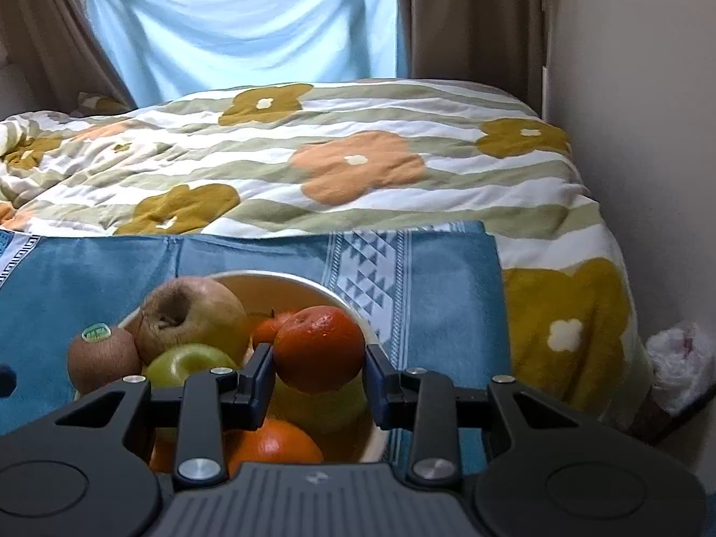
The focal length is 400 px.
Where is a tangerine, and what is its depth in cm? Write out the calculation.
Pixel: (320, 344)
Edge pixels: (274, 352), (364, 347)
Span in the image = √((364 - 274)² + (352 - 347)²) = 90 px
True span ≈ 3.0 cm
Depth = focal length × true span / span in the image = 400 × 3.0 / 90 = 13.3 cm
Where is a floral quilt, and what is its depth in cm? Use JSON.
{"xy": [397, 152], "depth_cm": 83.4}
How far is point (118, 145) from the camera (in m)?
1.089
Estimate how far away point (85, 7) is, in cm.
131.4
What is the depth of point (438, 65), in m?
1.231
